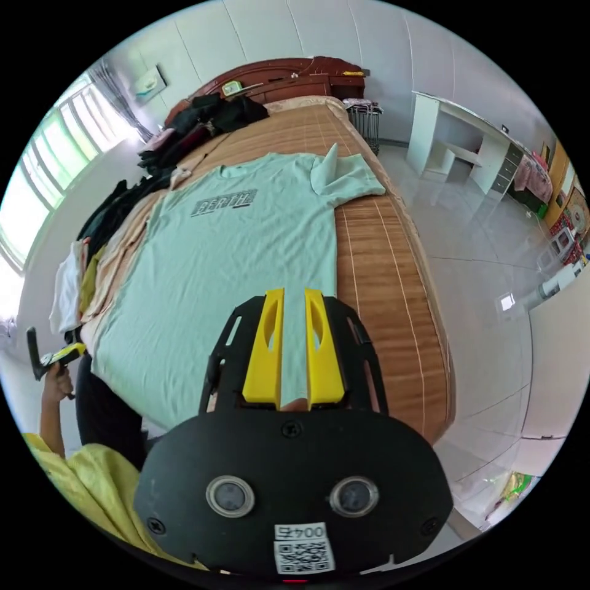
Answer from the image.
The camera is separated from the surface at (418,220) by 100.4 centimetres.
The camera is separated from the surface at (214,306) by 27.7 centimetres.
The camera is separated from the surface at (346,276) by 25.5 centimetres.
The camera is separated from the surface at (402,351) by 18.4 centimetres.
